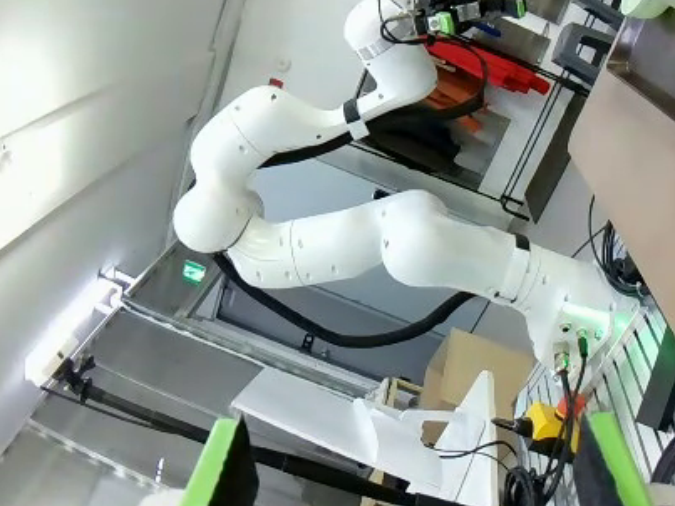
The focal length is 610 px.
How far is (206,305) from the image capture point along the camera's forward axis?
16.516 ft

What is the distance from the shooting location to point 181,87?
13.481 ft

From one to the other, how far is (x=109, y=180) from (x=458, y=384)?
240.1 cm

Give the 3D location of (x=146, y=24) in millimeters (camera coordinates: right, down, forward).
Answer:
(-1089, -1261, 3132)

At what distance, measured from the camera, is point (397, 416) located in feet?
4.038

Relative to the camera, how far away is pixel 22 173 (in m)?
2.514

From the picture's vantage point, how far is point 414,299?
449.3cm

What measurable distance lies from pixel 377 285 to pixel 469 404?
3229 mm

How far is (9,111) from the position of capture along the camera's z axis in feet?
7.310

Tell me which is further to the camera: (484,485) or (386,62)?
(484,485)

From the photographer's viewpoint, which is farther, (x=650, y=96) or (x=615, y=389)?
(x=615, y=389)

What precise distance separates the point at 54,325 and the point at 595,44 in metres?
3.749

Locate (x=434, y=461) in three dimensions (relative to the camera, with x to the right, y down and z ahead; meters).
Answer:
(0.176, 0.391, 1.082)

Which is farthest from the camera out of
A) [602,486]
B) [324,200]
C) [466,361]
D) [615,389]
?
[324,200]

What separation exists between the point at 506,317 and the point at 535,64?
1.828 m

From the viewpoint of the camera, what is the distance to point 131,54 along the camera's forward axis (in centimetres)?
312.2

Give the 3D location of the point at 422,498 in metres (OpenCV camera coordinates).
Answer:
(0.091, 0.276, 0.641)

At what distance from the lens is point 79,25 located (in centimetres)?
248.8

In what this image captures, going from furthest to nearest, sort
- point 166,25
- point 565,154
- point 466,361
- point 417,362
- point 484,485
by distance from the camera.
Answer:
1. point 417,362
2. point 565,154
3. point 166,25
4. point 466,361
5. point 484,485

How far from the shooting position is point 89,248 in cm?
363.7

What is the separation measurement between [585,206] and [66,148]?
2.778 meters

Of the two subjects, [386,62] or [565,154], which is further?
[565,154]

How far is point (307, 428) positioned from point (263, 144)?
1.646 feet
